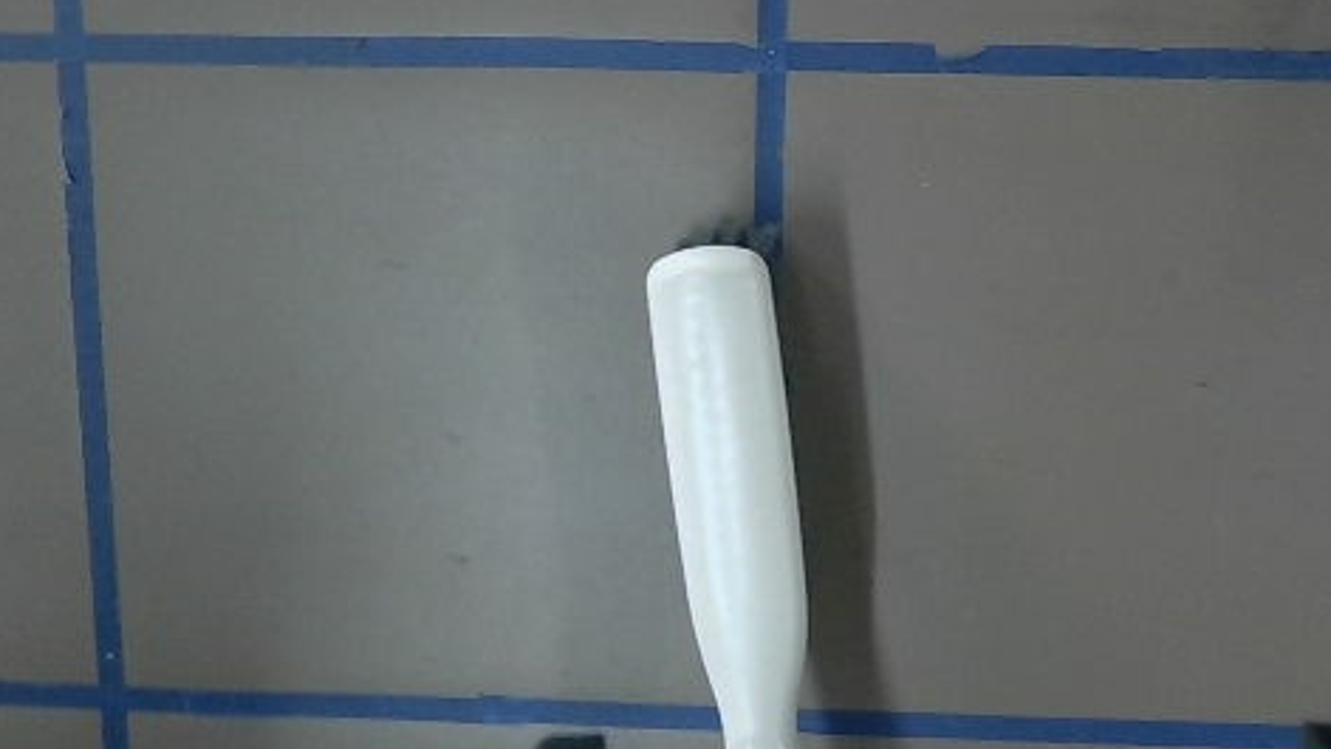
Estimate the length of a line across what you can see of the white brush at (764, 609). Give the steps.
Actual size ≈ 3.4 cm
Edges: (694, 619), (803, 605)
Size in pixels = √((803 − 694)² + (619 − 605)²) = 110 px
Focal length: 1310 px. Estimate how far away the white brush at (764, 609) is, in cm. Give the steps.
Distance from the camera = focal length × actual size / size in pixels = 1310 × 3.4 / 110 = 40.5 cm
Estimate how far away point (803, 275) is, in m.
0.449
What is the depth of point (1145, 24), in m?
0.433
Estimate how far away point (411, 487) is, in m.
0.465
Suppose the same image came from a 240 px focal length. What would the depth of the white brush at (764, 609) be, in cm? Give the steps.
Distance from the camera = focal length × actual size / size in pixels = 240 × 3.4 / 110 = 7.4 cm
